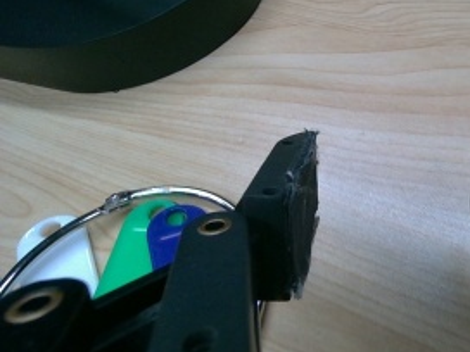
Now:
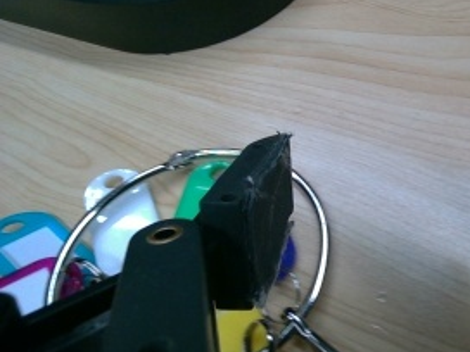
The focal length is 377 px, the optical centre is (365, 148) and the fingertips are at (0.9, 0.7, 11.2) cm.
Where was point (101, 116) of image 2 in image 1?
[44, 161]
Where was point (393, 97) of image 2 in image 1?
[338, 119]
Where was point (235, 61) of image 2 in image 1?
[182, 93]
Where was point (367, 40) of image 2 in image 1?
[314, 62]
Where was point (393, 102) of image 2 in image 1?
[337, 124]
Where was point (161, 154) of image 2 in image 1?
[103, 196]
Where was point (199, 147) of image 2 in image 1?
[140, 186]
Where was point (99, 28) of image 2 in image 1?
[51, 70]
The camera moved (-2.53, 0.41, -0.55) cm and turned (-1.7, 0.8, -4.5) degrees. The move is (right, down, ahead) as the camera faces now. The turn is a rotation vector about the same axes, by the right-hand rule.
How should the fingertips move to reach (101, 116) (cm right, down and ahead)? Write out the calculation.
Match in image 1: (44, 161)
Lens distortion: small
Corrected for the turn = (44, 161) rotated by (1.7, -0.8, 4.5) degrees = (35, 124)
Parallax in x = 35 - 101 = -66 px
Pixels from centre = 35 - 365 = -330 px
Depth = (focal length * move right - pixels from centre * move ahead) / parallax = (377 * (-2.53) - (-330) * (-0.55)) / (-66) = (-953.81 - 181.5) / (-66) = -1135.31 / (-66) = 17.2 cm
Right of the camera: about -12.2 cm
Down from the camera: about -1.5 cm
From the fingertips = (right, down, depth) - fingertips = (-12.2, -1.5, 17.2) - (0.9, 0.7, 11.2) = (-13.1, -2.2, 6.0) cm
Between the fingers? no
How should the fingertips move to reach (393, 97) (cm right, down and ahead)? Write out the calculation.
Match in image 1: (338, 119)
Lens distortion: small
Corrected for the turn = (338, 119) rotated by (1.7, -0.8, 4.5) degrees = (335, 105)
Parallax in x = 335 - 393 = -58 px
Pixels from centre = 335 - 365 = -30 px
Depth = (focal length * move right - pixels from centre * move ahead) / parallax = (377 * (-2.53) - (-30) * (-0.55)) / (-58) = (-953.81 - 16.5) / (-58) = -970.31 / (-58) = 16.7 cm
Right of the camera = (x - centre x) * depth / focal length = (393 - 365) * 16.7 / 377 = 1.2 cm
Down from the camera = (y - centre y) * depth / focal length = (97 - 148) * 16.7 / 377 = -2.3 cm
From the fingertips = (right, down, depth) - fingertips = (1.2, -2.3, 16.7) - (0.9, 0.7, 11.2) = (0.3, -3.0, 5.5) cm
Between the fingers? no
